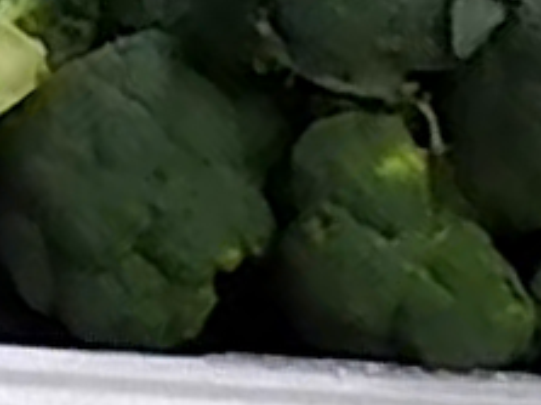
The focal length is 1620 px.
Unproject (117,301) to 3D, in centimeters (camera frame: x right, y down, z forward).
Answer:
(-6.7, 4.3, 70.4)

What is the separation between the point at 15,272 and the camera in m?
0.727

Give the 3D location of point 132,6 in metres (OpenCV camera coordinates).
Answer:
(-0.070, -0.099, 0.810)

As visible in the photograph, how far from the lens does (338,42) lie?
26.93 inches

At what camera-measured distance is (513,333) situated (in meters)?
0.687

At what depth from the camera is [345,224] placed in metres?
0.684

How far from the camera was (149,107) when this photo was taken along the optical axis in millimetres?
698

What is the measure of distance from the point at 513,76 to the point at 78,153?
0.187m

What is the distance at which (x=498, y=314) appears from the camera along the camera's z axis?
68.3 centimetres

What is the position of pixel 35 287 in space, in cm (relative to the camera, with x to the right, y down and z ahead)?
(-10.6, 3.8, 72.3)

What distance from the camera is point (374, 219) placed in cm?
68.2

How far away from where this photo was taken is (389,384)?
2.236 feet

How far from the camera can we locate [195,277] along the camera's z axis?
705 mm
